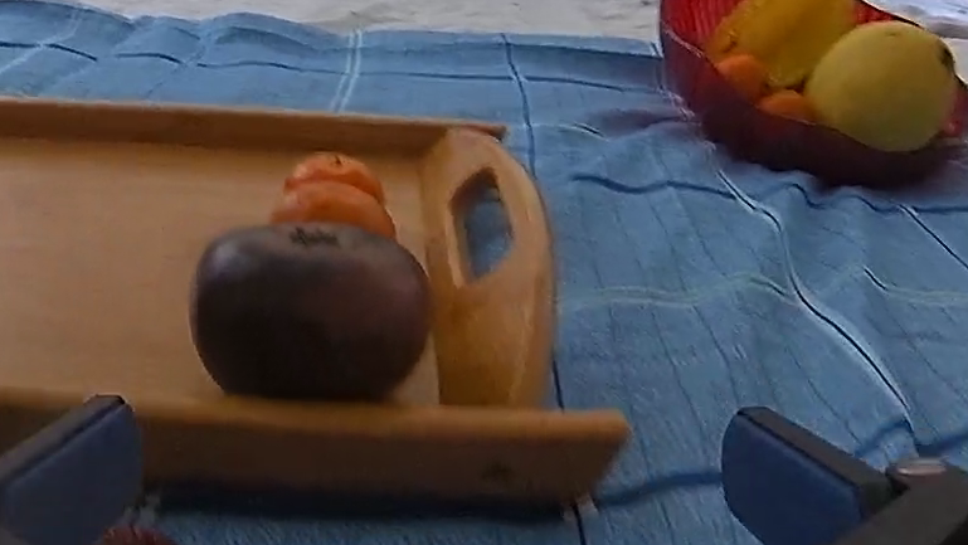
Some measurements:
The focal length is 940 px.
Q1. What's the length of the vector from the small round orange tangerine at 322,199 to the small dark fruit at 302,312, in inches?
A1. Somewhere around 3.2 inches.

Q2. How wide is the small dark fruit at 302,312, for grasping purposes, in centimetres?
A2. Just about 6.1 centimetres.

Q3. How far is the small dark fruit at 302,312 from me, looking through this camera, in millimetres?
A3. Its depth is about 223 millimetres.

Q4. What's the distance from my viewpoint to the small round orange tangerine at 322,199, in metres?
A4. Looks like 0.299 metres.

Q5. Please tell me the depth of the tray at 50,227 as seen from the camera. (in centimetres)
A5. About 34.2 centimetres from the camera.

